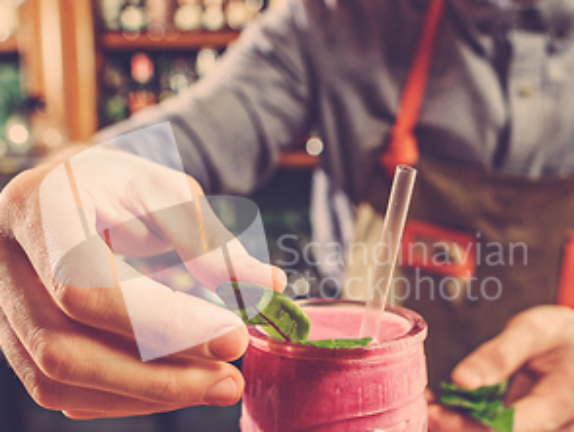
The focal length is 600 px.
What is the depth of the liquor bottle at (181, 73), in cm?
283.8
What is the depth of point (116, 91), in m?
2.760
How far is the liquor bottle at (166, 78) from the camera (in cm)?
286.5
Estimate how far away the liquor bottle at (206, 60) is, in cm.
269.3
